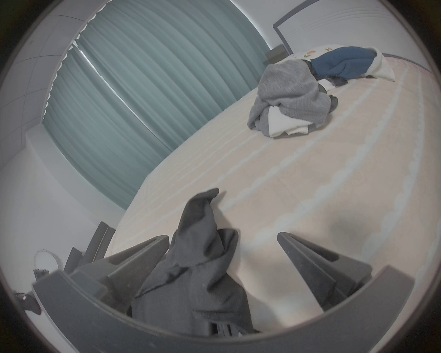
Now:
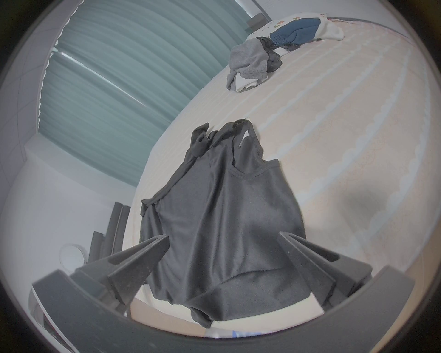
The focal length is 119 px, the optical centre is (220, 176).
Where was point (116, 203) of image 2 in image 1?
[101, 223]
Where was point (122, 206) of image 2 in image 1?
[107, 228]
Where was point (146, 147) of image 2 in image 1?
[142, 171]
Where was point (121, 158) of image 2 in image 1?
[115, 177]
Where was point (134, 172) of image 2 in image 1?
[126, 195]
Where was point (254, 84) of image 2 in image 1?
[304, 130]
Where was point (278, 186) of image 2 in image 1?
out of view
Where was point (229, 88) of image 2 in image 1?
[252, 127]
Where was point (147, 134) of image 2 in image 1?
[145, 158]
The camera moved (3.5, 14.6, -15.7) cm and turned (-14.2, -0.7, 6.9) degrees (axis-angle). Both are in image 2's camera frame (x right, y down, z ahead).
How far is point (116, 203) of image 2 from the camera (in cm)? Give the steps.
In image 1: (101, 223)
Lens distortion: too large to triangulate
Depth by eye: about 178.1 cm
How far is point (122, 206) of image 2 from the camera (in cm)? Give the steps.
In image 1: (107, 228)
Lens distortion: too large to triangulate
Depth by eye: about 186.0 cm
